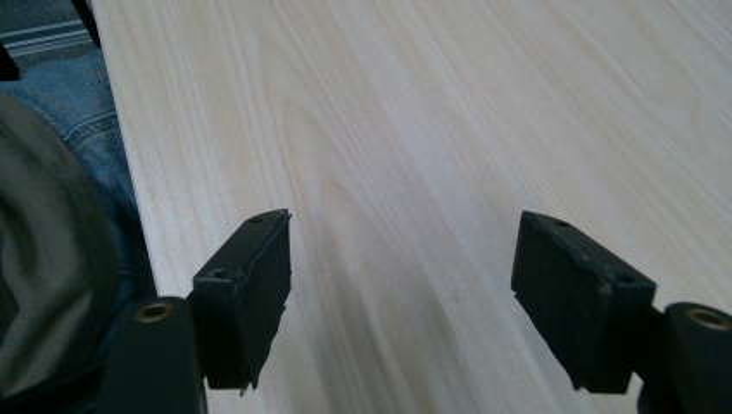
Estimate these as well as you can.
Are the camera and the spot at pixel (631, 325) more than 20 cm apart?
No
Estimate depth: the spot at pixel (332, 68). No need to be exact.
About 17 cm.
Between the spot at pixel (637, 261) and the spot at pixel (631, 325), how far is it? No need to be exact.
Best guess: 10 cm.
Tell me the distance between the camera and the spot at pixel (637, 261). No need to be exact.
It's about 14 cm away.
